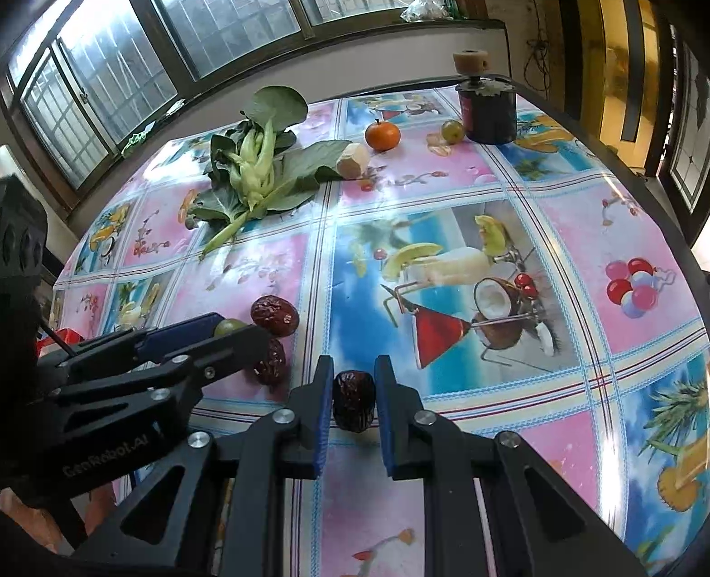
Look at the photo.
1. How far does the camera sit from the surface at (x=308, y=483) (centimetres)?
approx. 9.9 centimetres
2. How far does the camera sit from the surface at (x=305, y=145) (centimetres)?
approx. 28.6 centimetres
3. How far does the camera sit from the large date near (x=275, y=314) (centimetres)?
approx. 14.2 centimetres
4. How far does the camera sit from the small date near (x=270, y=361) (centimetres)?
approx. 12.9 centimetres
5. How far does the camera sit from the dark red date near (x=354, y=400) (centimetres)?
approx. 10.2 centimetres
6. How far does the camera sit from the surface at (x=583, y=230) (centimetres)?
approx. 12.7 centimetres
